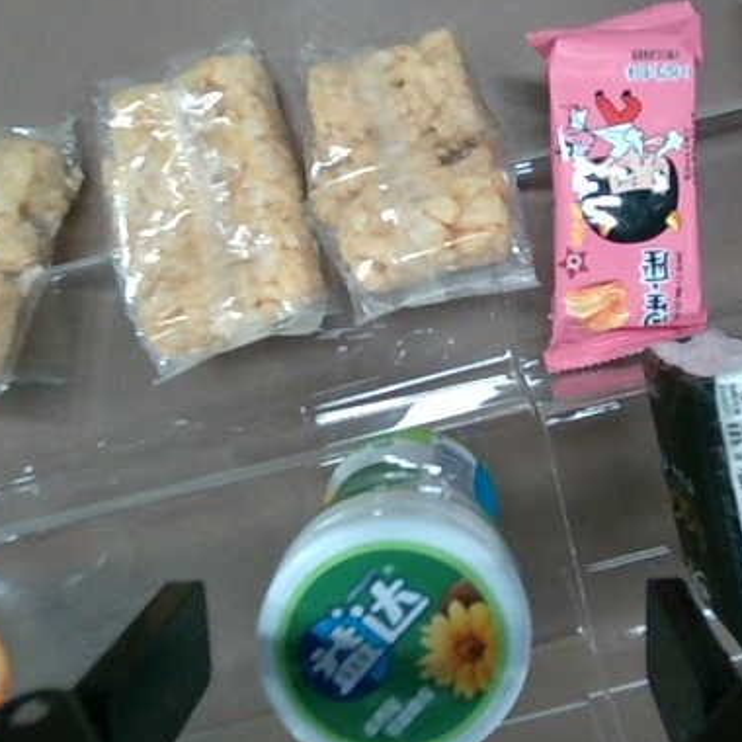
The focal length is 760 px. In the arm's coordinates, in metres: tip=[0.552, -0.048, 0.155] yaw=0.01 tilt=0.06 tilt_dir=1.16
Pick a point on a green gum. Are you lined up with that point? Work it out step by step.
Green gum: pixel (397, 631)
Going straight down, the gripper lands at: (434, 587)
Gap right in the picture ≈ -0.007 m
Gap up in the picture ≈ -0.006 m
Picture right, in the arm's axes = (cos(yaw), sin(yaw)) = (cos(0.01), sin(0.01)) = (1.000, 0.010)
Picture up, in the arm's axes = (-sin(yaw), cos(yaw)) = (-0.010, 1.000)
Move = gap right × picture right + gap up × picture up = -0.007 × (1.000, 0.010) + (-0.006) × (-0.010, 1.000) = (-0.007, -0.006) m
Goal = tip + move = (0.552, -0.048) + (-0.007, -0.006) = (0.545, -0.054) m
Length of the move = √((-0.007)² + (-0.006)²) = 0.009 m
Lined up (within 0.02 m)? 0.009 < 0.02, so yes
